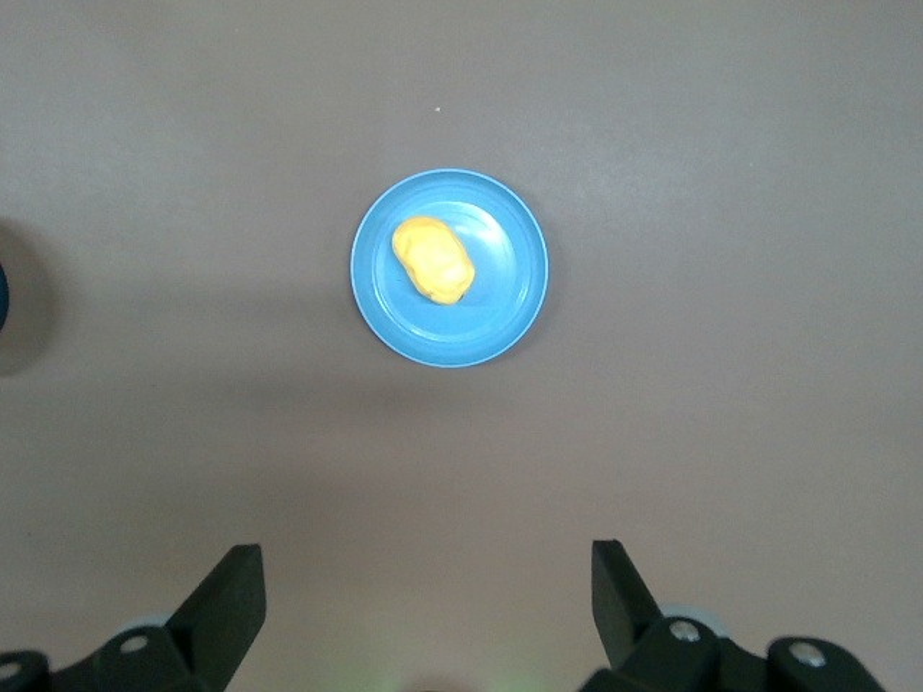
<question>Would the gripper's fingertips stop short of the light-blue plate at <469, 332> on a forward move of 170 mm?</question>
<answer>yes</answer>
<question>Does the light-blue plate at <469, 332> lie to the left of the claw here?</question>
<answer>no</answer>
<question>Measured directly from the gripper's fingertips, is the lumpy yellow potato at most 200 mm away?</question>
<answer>no</answer>
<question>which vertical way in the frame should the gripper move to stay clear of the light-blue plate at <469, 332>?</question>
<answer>down</answer>
